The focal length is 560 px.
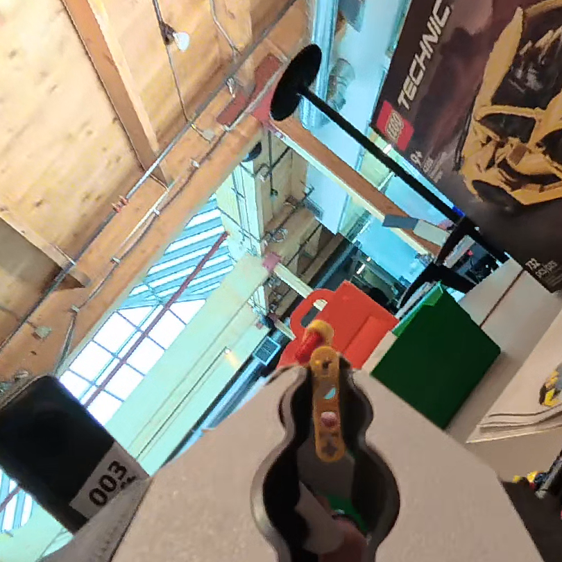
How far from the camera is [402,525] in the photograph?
78 mm

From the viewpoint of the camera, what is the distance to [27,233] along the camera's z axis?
14.901ft

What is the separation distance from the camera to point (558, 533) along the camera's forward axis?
2.90 inches

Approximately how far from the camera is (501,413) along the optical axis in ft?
1.394

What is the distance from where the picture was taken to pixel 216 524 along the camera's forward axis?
8.1 cm
